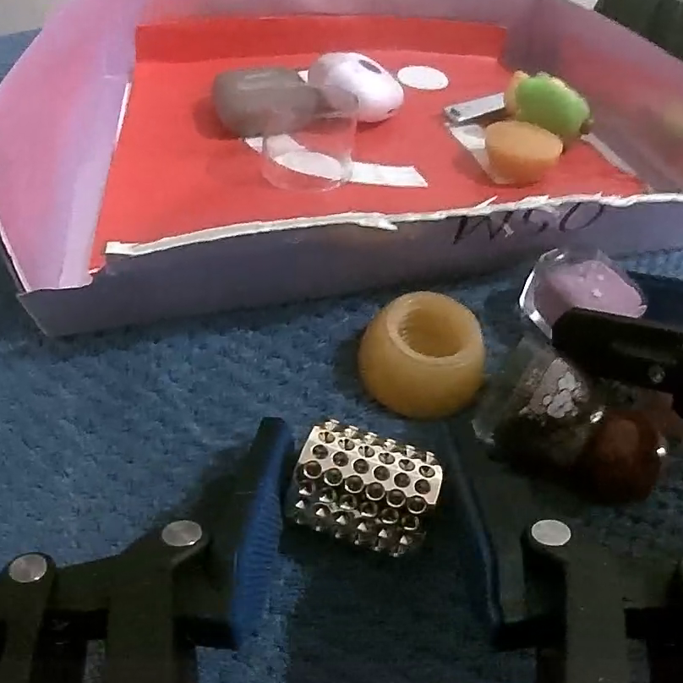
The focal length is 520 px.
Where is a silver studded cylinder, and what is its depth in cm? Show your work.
Position in the image: (364, 487)
Opposite edges: (297, 466), (432, 512)
Apparent size = √((432 − 297)² + (512 − 466)²) = 143 px
True size ≈ 3.0 cm
Distance from the camera = focal length × true size ÷ apparent size = 520 × 3.0 ÷ 143 = 10.9 cm
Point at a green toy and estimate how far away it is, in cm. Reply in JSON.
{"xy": [543, 98], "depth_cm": 24.2}
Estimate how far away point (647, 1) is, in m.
1.151
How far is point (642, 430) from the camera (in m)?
0.120
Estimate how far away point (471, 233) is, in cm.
15.0
